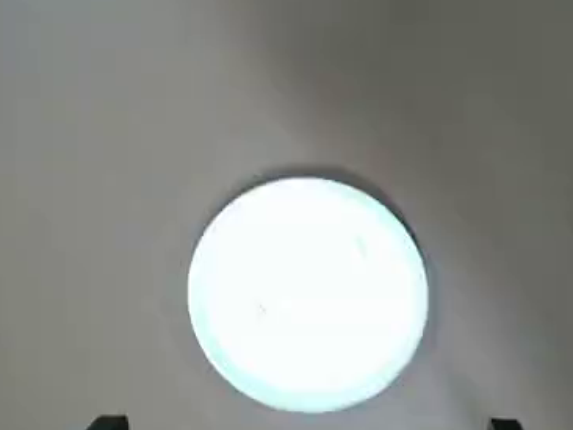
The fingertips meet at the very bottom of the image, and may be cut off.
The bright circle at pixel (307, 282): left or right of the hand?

left

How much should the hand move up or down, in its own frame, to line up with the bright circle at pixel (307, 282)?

down: 3.0 centimeters

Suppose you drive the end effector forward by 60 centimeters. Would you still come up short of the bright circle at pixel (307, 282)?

no

